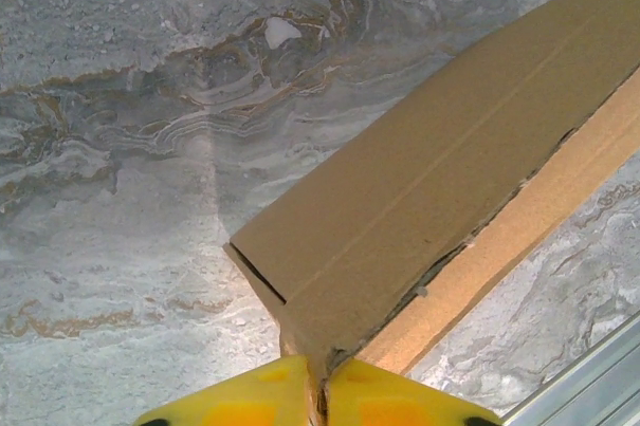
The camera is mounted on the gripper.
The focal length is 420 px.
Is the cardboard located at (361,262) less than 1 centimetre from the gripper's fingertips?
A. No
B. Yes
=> A
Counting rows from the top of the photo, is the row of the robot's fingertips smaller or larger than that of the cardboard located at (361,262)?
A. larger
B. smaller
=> A
